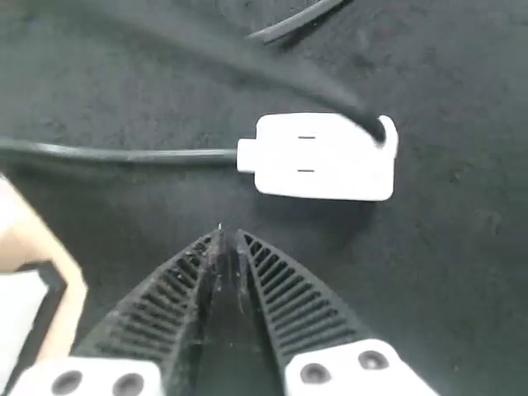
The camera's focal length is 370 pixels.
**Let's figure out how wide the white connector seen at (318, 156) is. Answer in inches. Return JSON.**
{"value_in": 1.2}

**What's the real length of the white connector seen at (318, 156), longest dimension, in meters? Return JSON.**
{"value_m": 0.055}

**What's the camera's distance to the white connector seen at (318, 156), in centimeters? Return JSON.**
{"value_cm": 13.0}

